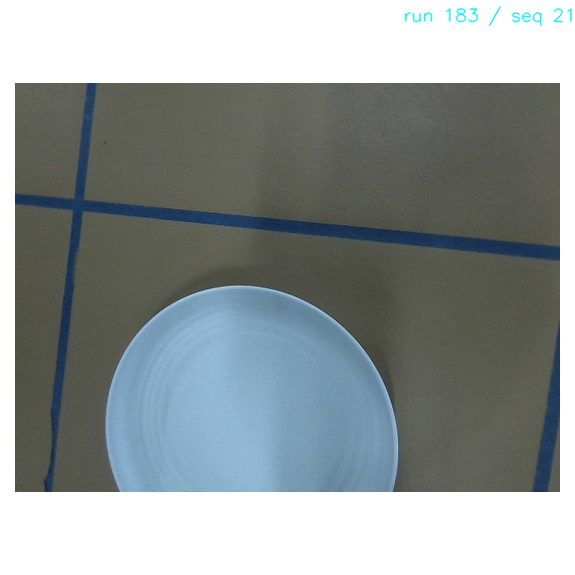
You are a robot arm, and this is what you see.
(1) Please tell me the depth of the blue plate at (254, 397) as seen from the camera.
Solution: 32 centimeters
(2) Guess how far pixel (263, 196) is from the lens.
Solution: 32 centimeters
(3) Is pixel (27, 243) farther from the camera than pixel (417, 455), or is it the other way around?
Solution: pixel (27, 243)
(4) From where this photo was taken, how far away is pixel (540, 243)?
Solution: 28 centimeters
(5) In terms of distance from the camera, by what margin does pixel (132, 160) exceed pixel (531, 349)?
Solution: 6 centimeters
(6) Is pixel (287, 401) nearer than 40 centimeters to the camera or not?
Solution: yes
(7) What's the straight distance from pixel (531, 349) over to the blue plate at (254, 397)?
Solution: 21 centimeters
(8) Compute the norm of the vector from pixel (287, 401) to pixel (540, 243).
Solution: 22 centimeters
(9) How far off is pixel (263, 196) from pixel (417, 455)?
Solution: 24 centimeters
